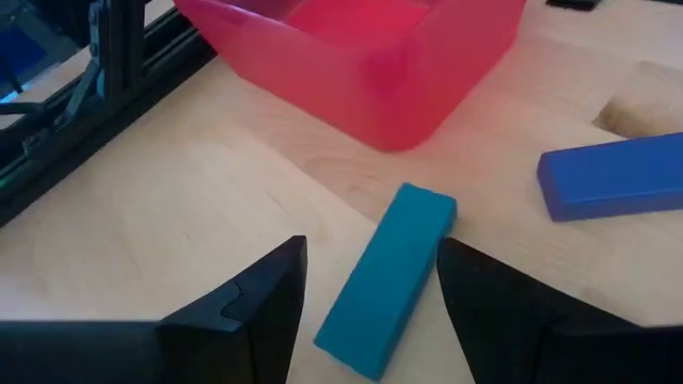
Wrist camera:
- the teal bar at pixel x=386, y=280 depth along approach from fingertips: 0.011 metres
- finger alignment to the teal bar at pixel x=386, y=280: Right 0.005 metres, down 0.016 metres
